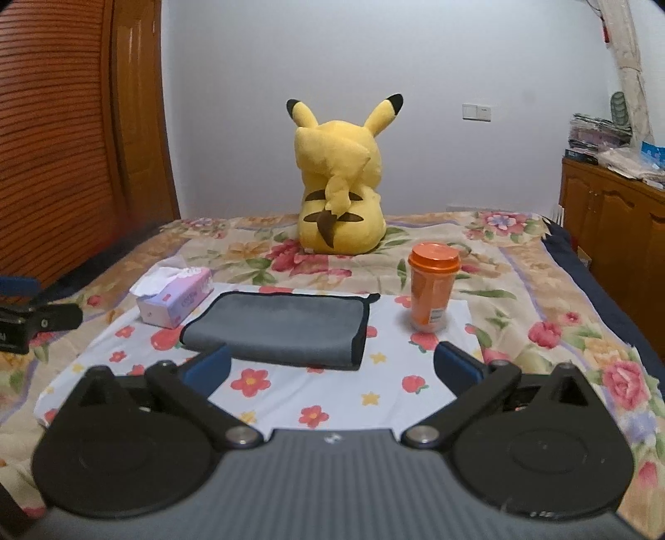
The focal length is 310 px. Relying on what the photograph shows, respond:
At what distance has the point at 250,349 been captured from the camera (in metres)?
0.45

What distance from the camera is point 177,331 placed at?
0.52m

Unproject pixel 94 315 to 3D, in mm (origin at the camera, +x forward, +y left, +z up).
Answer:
(566, 577, -103)

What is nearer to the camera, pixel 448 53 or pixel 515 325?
pixel 515 325

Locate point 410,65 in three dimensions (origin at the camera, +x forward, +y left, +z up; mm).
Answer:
(1401, -420, 1158)

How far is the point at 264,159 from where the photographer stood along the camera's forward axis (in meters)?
1.80

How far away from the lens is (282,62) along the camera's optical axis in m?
1.49

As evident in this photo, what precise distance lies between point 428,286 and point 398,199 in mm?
1421

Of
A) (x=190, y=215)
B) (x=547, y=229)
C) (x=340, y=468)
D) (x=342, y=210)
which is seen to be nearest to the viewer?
(x=340, y=468)

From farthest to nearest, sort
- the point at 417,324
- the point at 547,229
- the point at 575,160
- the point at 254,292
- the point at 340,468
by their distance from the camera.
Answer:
the point at 575,160 > the point at 547,229 > the point at 254,292 > the point at 417,324 > the point at 340,468

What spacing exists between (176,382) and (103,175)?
3.764 ft

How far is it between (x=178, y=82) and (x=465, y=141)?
190.3cm

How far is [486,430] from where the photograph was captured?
0.05 metres

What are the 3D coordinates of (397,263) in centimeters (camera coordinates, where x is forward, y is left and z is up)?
(76.7, -15.6, 2.2)

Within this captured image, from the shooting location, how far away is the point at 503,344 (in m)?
0.47

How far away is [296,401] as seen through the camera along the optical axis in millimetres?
376

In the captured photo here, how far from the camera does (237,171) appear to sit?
1.86 metres

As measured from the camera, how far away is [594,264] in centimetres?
117.8

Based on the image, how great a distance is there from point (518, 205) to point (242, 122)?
1795 millimetres

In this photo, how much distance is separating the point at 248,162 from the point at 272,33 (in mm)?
859

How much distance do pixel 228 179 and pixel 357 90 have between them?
1001 mm

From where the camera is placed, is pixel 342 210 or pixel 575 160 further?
pixel 575 160

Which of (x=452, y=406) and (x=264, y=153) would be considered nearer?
(x=452, y=406)
